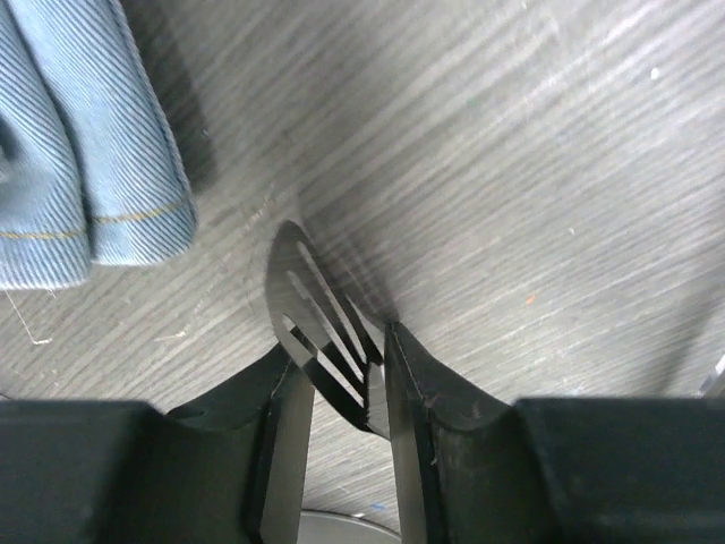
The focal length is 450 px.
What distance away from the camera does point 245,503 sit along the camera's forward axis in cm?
6.4

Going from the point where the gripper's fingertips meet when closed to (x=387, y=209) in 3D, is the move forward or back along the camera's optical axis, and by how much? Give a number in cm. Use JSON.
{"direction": "back", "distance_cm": 2.7}

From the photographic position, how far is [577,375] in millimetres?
160

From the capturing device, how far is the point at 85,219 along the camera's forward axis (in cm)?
10.0

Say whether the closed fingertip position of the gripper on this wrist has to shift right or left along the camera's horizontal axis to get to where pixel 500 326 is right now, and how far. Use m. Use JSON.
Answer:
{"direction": "right", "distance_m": 0.050}

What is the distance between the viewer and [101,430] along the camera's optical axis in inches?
1.33

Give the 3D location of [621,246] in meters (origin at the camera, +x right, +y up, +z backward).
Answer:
(0.076, 0.009, -0.127)

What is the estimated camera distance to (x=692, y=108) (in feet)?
0.343

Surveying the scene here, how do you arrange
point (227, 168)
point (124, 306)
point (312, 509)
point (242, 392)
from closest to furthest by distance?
point (242, 392)
point (227, 168)
point (124, 306)
point (312, 509)

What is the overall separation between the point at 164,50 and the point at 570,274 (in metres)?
0.124

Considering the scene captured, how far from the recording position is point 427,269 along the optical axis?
0.440 feet

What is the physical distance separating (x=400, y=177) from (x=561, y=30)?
0.157 feet

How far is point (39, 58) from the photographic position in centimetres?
8.5

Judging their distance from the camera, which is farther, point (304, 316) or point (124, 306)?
point (124, 306)

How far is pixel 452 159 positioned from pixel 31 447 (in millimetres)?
104

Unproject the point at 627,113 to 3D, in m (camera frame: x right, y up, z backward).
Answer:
(0.065, 0.039, -0.106)

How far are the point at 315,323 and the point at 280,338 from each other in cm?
1.1

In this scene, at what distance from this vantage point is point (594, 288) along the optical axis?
137mm

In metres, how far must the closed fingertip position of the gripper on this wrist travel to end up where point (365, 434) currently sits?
0.059

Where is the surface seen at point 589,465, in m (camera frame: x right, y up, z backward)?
(0.017, -0.014, -0.032)

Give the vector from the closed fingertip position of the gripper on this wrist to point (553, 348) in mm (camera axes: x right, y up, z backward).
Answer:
(70, -7, -3)

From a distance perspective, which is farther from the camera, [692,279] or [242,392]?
[692,279]

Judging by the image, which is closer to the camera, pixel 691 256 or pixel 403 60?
pixel 403 60

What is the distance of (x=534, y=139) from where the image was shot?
4.33 inches

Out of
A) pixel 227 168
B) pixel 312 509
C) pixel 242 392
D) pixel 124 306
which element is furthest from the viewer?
pixel 312 509

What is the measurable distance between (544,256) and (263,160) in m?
0.084

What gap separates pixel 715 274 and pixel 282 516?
139mm
